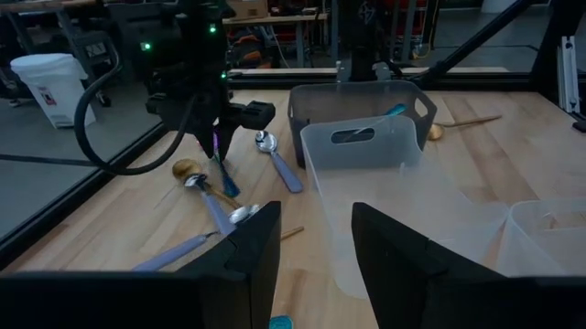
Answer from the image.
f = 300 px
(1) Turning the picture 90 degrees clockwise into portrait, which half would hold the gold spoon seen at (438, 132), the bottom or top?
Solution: bottom
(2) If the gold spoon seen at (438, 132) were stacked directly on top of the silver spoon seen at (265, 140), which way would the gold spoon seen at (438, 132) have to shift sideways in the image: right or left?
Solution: left
